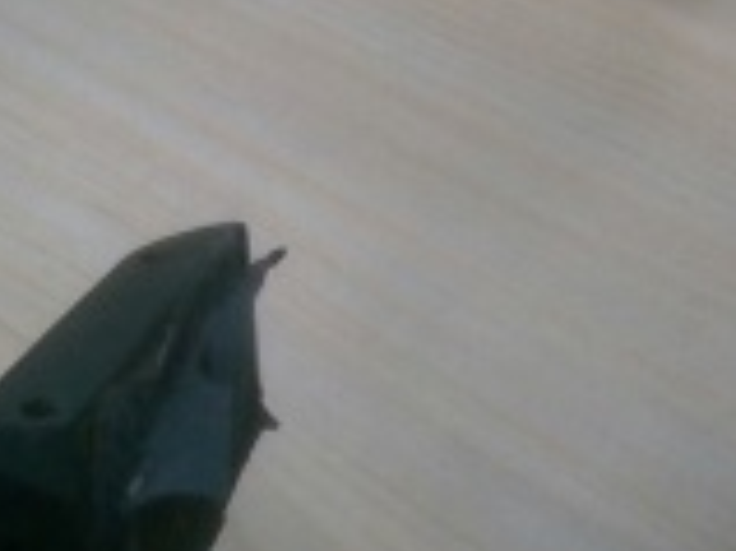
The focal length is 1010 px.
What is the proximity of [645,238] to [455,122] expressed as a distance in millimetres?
40

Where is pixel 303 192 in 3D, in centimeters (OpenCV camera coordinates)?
(-1.1, -1.5, 17.7)

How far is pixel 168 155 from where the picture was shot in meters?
0.182

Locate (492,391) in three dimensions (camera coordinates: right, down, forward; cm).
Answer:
(2.1, 1.8, 16.2)

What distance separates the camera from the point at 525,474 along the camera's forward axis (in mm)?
157

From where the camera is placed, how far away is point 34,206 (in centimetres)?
18.0

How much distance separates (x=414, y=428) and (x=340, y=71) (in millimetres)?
67

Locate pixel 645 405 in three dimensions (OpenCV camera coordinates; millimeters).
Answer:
(45, 21, 158)

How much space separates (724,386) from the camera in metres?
0.157

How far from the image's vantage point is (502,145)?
0.579 feet

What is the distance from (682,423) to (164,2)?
0.403 feet

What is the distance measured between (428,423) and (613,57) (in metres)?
0.075

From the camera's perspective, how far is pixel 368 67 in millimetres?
186

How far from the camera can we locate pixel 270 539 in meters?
0.157

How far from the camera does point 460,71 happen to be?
18.3 centimetres

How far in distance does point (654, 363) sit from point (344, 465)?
5.2 cm

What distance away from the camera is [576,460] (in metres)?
0.157
